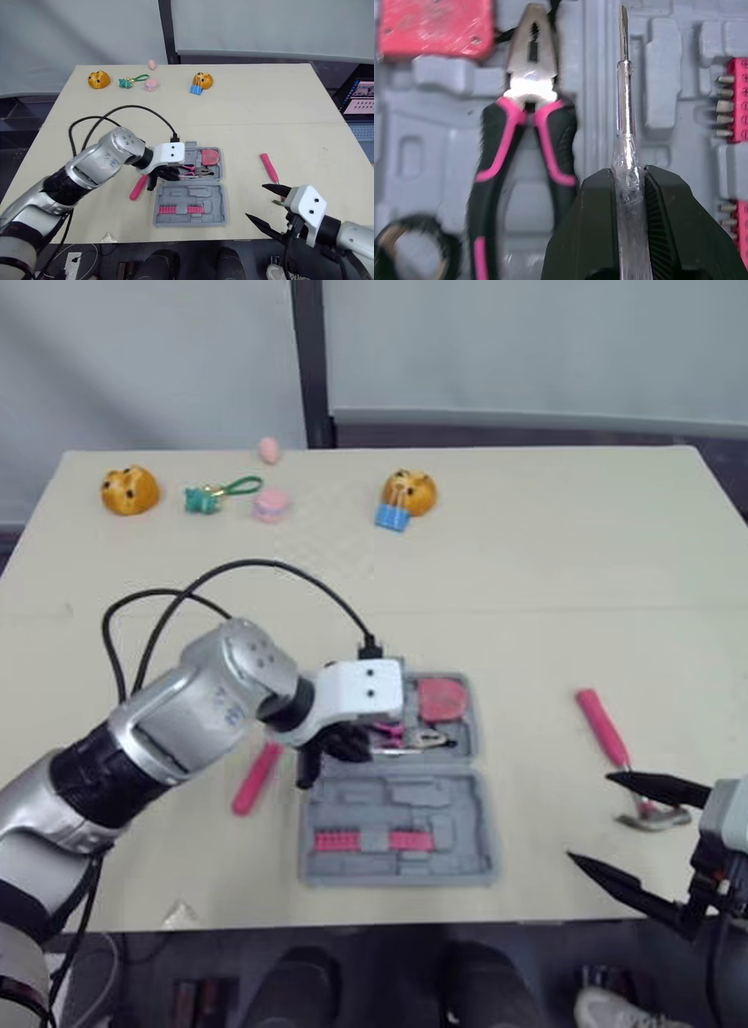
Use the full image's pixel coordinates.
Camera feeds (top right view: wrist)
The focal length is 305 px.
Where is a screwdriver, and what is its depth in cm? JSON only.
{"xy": [623, 80], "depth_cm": 10.9}
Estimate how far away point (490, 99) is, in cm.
17.0
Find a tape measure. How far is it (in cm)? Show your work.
Location: (433, 7)
Edge pixels: (380, 9), (494, 13)
Size in pixels = √((494 − 380)² + (13 − 9)²) = 114 px
True size ≈ 6.0 cm
Depth = focal length × true size ÷ size in pixels = 305 × 6.0 ÷ 114 = 16.1 cm
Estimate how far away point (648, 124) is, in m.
0.162
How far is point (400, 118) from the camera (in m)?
0.170
